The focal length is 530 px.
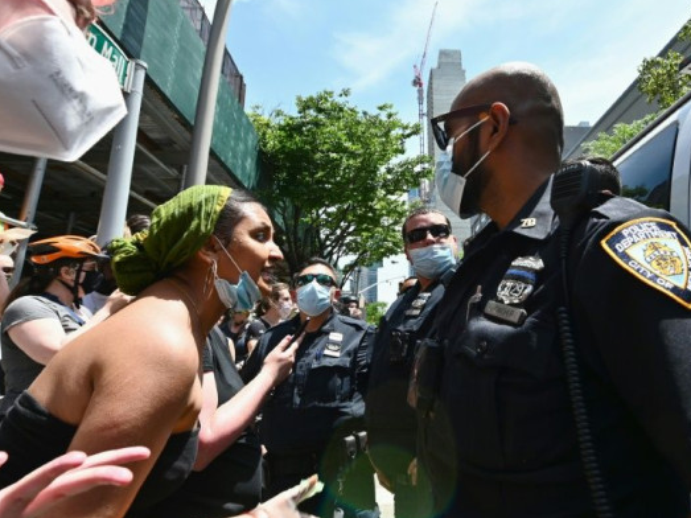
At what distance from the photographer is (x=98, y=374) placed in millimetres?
1328

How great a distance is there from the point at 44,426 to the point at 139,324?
33 centimetres

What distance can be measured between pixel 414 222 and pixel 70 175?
915cm

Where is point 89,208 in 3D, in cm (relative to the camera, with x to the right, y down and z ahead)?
(-623, -123, 1366)

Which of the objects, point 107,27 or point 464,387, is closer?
point 464,387

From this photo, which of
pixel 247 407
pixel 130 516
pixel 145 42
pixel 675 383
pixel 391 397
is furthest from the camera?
pixel 145 42

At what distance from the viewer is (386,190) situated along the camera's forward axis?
17067mm

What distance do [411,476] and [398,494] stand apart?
38cm

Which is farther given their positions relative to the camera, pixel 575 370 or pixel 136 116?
pixel 136 116

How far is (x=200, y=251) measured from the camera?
1886 mm

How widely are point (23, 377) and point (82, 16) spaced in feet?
7.06

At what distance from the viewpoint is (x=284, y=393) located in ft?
11.2

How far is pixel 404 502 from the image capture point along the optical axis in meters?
2.92

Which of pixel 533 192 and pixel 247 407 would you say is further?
pixel 247 407

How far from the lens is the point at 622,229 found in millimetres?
962

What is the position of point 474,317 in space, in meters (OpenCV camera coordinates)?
(0.30, 0.14, 1.21)

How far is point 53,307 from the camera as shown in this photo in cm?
297

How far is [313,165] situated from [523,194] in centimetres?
1421

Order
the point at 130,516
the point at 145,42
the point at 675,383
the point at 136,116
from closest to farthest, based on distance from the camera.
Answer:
the point at 675,383 → the point at 130,516 → the point at 136,116 → the point at 145,42

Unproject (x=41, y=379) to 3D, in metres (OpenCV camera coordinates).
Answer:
(-0.80, 0.32, 1.47)

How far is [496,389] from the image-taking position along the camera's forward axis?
1.06 m

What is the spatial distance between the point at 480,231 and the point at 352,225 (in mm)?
15844

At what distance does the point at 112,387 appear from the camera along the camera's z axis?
127cm
